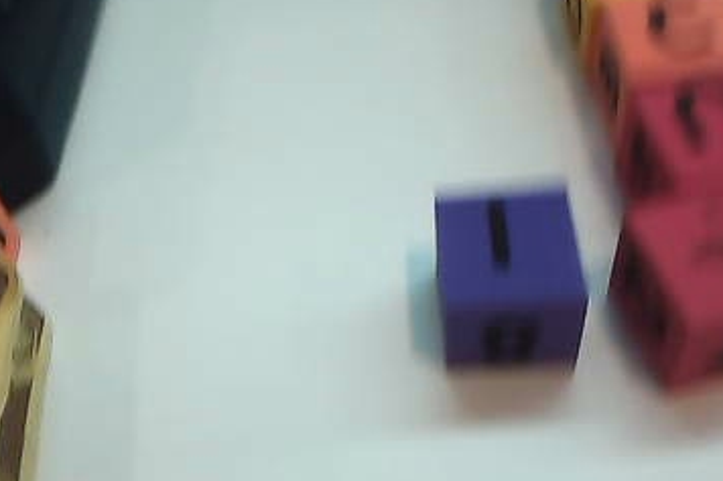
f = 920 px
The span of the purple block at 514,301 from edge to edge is 50 mm.
